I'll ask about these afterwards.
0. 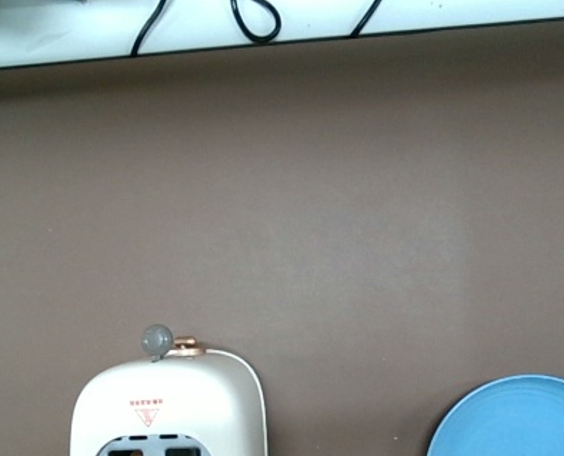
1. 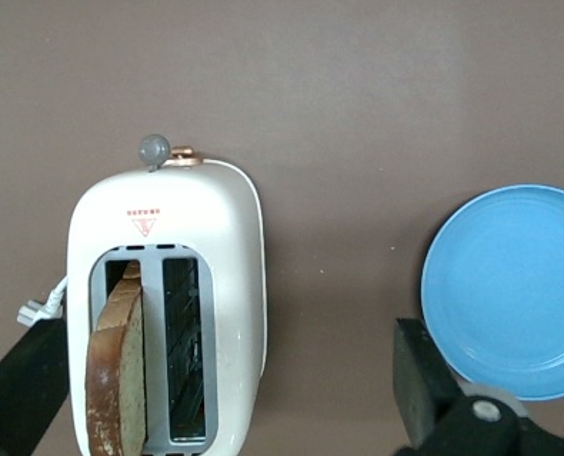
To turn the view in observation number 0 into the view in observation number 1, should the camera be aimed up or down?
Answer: Down
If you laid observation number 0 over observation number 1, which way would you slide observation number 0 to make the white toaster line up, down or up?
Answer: Up
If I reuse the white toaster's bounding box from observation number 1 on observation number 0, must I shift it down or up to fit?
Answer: Down
